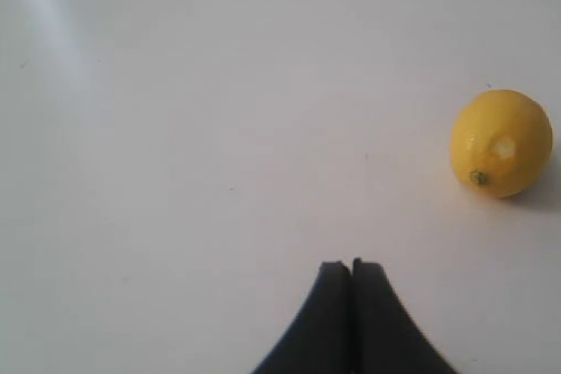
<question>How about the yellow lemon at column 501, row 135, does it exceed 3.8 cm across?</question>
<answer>yes</answer>
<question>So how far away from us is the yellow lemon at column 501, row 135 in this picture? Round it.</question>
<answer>29 cm</answer>
